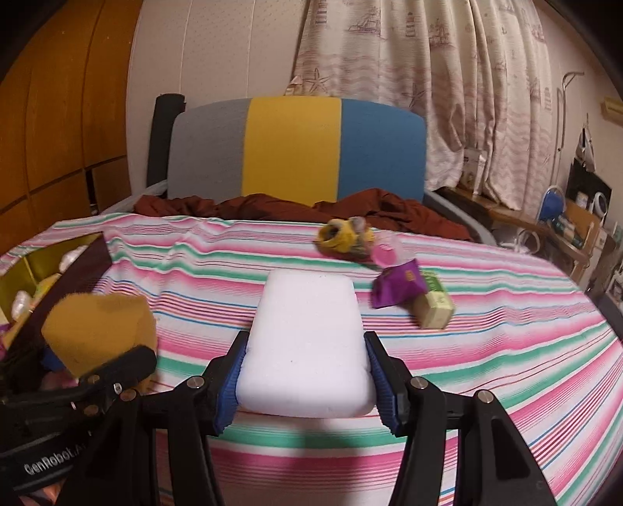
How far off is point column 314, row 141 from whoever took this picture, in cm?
Depth: 82.4 centimeters.

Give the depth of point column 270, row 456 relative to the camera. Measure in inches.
About 4.4 inches from the camera.

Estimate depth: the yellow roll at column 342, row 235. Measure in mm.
It's 299 millimeters away.

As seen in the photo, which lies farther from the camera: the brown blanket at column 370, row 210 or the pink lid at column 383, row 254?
The brown blanket.

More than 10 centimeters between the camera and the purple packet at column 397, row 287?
Yes

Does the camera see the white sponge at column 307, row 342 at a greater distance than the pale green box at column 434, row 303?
No

